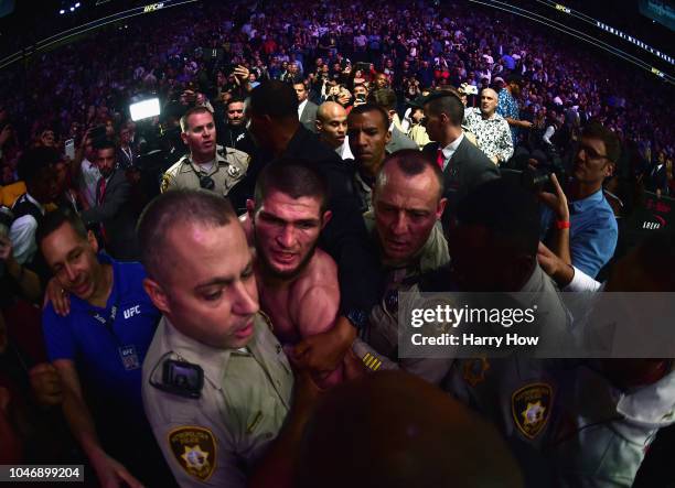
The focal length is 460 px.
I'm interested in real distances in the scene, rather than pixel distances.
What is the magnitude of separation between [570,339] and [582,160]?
5.14 ft

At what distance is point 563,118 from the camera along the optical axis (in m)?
11.0

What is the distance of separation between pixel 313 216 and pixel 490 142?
3.50m

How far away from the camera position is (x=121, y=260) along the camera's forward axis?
8.98 feet

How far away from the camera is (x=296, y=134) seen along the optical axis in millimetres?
2361

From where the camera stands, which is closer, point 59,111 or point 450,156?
point 450,156

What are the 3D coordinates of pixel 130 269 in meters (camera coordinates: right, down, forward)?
(-0.89, 0.11, 1.99)

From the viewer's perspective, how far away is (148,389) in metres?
1.24

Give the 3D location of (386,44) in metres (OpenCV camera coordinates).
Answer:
(1.46, -5.96, 13.87)

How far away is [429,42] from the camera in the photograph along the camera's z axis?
15.1 m

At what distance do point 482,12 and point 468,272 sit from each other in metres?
18.4

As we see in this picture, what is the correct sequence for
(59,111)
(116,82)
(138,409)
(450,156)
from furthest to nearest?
1. (116,82)
2. (59,111)
3. (450,156)
4. (138,409)

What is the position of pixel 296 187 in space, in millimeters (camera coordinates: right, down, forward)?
(-147, -200, 1651)

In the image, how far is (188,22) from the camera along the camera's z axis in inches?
601

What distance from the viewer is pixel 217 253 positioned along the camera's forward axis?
121cm

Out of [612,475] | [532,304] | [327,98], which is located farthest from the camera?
[327,98]

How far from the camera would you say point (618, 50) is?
1563 centimetres

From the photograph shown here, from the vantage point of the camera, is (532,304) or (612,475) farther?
(532,304)

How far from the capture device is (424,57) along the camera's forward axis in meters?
14.2

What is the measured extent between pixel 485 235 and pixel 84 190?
3.82 metres

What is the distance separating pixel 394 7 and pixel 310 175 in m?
17.2

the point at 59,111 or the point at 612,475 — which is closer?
the point at 612,475

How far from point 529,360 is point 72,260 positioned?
5.53 ft
